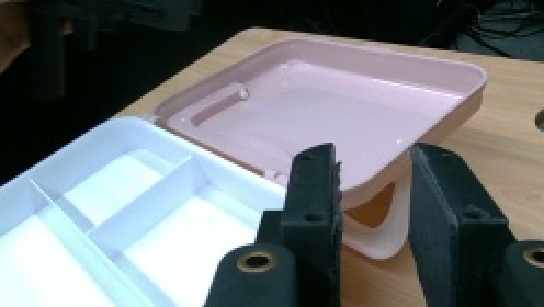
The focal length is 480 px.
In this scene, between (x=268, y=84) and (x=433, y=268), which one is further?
(x=268, y=84)

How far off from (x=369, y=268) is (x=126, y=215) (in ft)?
0.570

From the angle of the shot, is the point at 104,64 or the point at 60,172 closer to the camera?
the point at 60,172

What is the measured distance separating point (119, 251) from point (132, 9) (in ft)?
0.555

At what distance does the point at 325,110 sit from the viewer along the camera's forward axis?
1.211 ft

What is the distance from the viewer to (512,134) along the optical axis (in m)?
0.393

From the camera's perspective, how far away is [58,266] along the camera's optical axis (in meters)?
0.298

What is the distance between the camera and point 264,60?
1.454ft

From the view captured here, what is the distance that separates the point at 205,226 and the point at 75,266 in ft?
0.262

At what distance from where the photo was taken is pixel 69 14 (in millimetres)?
349

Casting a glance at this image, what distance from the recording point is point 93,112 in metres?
1.281

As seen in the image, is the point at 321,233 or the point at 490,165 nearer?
the point at 321,233

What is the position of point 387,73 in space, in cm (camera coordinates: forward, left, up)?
(37.9, -9.4, 6.5)

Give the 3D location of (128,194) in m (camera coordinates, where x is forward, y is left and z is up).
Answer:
(0.332, 0.094, -0.027)

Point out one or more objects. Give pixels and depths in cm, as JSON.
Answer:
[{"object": "tray", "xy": [36, 248], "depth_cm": 31.8}]

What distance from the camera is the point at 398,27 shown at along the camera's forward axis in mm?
1682

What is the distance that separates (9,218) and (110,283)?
117 millimetres

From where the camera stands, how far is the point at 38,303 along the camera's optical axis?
27.8cm
